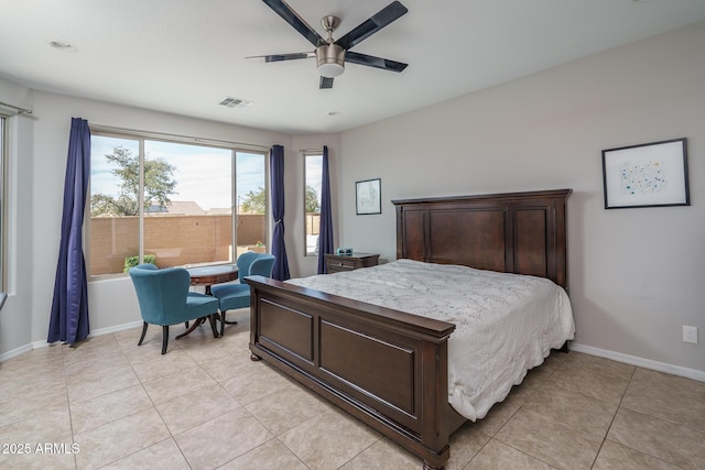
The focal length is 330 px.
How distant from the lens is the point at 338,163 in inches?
222

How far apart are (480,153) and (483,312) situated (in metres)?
2.35

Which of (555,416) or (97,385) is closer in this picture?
(555,416)

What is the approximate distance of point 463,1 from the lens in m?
2.24

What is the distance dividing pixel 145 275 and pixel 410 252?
9.74 ft

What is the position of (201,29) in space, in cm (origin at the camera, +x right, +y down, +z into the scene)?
(-115, -156, 250)

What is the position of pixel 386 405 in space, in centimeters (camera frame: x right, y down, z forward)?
(19, 99, 192)

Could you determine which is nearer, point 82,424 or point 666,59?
point 82,424

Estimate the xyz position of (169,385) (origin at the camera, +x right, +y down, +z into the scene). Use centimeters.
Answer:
(-147, 121, 265)

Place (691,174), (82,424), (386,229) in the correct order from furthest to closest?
(386,229) → (691,174) → (82,424)

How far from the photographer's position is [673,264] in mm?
2693

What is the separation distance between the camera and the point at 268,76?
3344 mm

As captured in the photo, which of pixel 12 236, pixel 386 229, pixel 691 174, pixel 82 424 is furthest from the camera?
pixel 386 229

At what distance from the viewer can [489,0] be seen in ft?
7.32

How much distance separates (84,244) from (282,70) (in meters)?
3.07

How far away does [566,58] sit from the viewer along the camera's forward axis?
10.1 feet

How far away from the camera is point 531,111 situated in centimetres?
342

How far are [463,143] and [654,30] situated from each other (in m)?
1.81

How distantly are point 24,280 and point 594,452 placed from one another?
16.7ft

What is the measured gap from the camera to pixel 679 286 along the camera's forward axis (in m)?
2.68

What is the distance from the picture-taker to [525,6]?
90.4 inches

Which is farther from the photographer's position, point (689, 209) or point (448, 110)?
point (448, 110)

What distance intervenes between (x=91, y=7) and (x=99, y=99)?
2.02m
